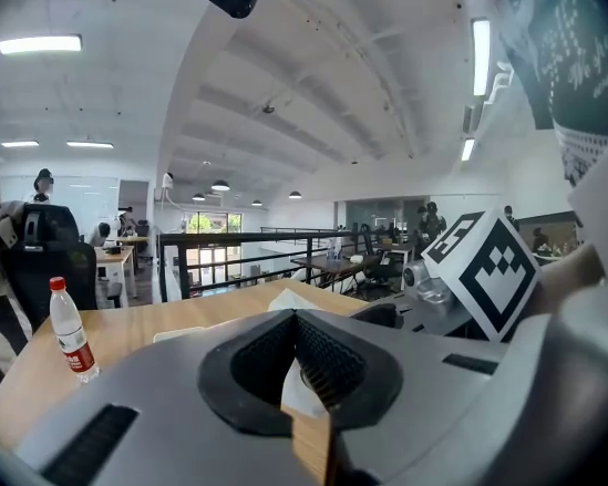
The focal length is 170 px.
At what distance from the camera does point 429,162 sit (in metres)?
4.019

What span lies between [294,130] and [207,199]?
401.3 cm

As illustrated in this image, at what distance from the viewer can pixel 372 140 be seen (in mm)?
4077

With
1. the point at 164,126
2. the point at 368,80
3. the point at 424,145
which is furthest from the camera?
the point at 424,145

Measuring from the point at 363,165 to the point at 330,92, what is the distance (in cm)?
322.2

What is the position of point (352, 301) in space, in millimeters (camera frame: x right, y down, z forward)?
(232, 281, 770)

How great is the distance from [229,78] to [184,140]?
2404mm

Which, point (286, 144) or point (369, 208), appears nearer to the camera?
point (286, 144)

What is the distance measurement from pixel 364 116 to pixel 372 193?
253.6cm

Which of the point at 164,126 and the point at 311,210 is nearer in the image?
the point at 164,126

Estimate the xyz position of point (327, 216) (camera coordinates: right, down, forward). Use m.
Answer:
(0.821, -0.929, 5.780)

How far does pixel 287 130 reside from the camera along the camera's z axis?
363.9 centimetres

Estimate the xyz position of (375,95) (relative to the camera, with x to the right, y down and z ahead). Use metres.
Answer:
(1.382, -2.689, 2.299)

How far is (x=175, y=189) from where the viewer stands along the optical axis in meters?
4.953

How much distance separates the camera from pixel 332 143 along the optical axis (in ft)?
14.598

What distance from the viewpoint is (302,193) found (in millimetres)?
6048

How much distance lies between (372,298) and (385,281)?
489 millimetres

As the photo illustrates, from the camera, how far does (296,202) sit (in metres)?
6.099

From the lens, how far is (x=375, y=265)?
250.7cm

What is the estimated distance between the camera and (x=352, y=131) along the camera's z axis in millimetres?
3592

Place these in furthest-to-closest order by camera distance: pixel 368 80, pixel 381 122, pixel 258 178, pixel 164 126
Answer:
pixel 258 178, pixel 381 122, pixel 368 80, pixel 164 126

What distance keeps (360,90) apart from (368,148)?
229.8cm

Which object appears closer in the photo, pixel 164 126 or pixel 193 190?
pixel 164 126
